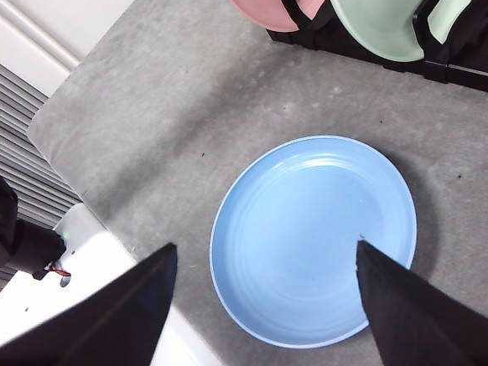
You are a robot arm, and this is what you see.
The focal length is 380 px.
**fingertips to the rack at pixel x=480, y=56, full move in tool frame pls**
right by 20.2 centimeters, up by 3.7 centimeters and forward by 26.4 centimeters

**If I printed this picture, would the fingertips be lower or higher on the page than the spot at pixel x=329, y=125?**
lower

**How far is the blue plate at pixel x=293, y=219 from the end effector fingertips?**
25.6 centimeters

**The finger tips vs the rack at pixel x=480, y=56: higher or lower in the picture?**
lower

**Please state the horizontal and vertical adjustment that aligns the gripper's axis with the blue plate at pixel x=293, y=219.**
right by 2.8 centimeters and down by 11.5 centimeters

